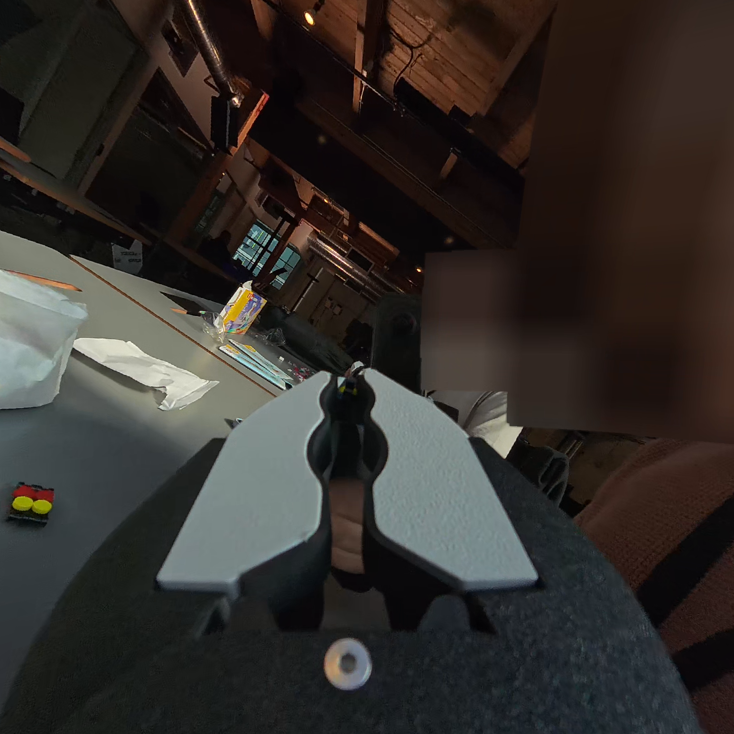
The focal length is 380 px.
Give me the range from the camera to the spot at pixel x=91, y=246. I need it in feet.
9.4

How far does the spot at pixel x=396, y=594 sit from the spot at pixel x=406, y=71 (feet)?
16.3

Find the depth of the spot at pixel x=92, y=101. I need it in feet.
15.1

